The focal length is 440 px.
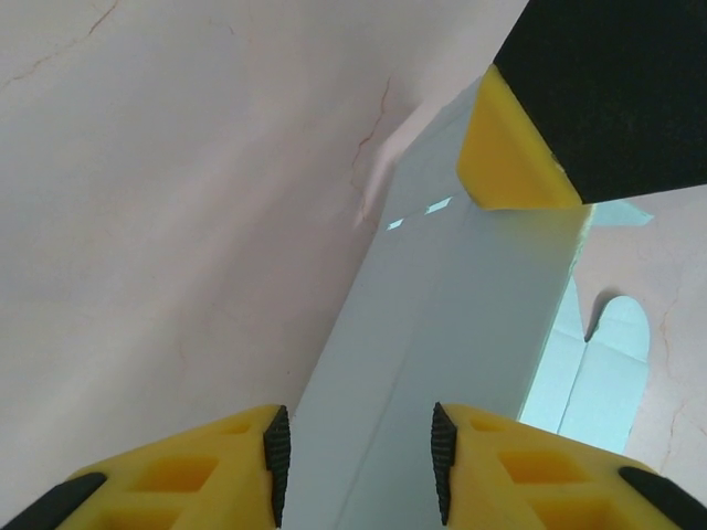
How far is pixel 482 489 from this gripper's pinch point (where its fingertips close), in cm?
3.8

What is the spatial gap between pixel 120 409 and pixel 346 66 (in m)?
0.23

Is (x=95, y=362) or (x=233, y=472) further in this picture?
(x=95, y=362)

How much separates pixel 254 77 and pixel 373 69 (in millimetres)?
72

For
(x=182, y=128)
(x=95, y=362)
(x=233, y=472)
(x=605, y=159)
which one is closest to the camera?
(x=233, y=472)

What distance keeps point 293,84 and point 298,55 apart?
0.02 meters

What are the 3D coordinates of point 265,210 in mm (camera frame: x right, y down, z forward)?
(-50, -31, 246)

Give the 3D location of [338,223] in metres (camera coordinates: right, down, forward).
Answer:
(-0.009, -0.023, 0.250)

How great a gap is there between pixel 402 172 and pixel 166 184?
0.434 feet

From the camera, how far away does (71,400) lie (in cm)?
22.2

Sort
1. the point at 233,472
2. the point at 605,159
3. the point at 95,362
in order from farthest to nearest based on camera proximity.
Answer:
the point at 95,362 → the point at 605,159 → the point at 233,472

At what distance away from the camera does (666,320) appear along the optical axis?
261 millimetres

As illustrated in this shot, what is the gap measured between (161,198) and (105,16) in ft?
0.38

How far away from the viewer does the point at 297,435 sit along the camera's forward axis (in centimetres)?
21.0

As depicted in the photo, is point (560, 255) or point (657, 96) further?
point (560, 255)

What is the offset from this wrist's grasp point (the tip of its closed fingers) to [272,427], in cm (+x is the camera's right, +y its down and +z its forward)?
(-1.6, -0.5, -1.5)

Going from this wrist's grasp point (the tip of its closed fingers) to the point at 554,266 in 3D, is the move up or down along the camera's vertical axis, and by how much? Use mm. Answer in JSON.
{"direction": "up", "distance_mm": 34}

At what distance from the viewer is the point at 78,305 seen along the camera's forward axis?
9.01 inches

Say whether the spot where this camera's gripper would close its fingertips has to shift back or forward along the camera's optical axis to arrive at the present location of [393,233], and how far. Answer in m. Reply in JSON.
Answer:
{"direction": "forward", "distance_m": 0.116}

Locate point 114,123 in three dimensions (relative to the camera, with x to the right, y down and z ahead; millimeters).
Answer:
(-136, -80, 245)

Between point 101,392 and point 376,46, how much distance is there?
0.25 meters

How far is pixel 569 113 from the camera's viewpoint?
8.6cm

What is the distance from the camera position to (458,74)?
0.27m

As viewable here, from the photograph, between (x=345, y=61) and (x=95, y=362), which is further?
(x=345, y=61)

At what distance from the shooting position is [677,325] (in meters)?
0.26

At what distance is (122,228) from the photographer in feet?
0.78

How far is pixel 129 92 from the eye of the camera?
0.25 meters
